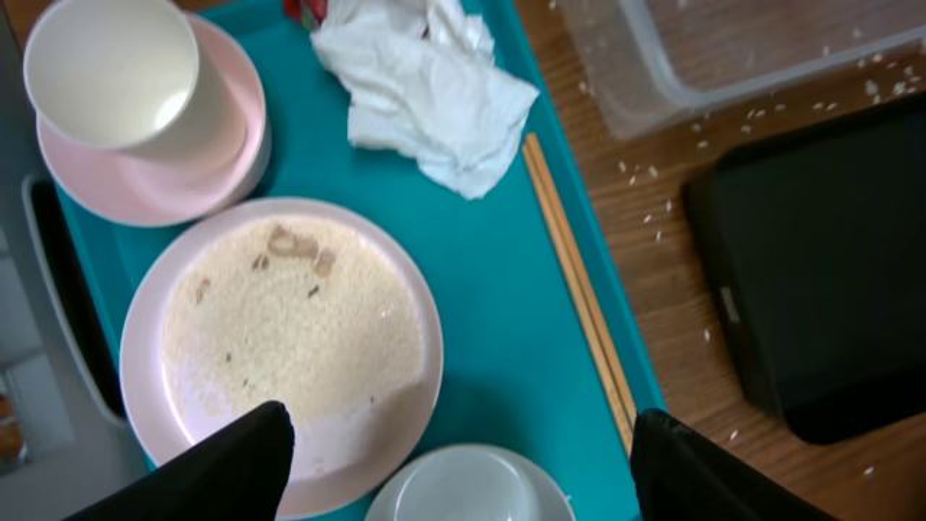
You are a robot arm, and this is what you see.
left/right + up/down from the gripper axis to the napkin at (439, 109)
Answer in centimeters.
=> The in-plane displacement from the gripper axis to the napkin at (439, 109) amounts to 1.4 centimeters to the left and 3.0 centimeters up.
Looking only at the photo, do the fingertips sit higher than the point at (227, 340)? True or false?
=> False.
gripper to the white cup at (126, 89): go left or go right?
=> Going by the photo, left.
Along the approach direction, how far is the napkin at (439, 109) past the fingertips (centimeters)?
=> The napkin at (439, 109): 22.1 centimeters.
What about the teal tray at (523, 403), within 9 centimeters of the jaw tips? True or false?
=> false
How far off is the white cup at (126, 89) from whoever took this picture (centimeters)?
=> About 21.8 centimeters.
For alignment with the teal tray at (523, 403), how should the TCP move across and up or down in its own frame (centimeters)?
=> It's 3.9 centimeters to the right and 14.3 centimeters down.
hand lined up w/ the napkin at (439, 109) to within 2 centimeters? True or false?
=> false
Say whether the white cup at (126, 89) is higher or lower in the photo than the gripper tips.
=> In the photo, the white cup at (126, 89) appears higher than the gripper tips.
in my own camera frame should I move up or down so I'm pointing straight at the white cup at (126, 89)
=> It's up.
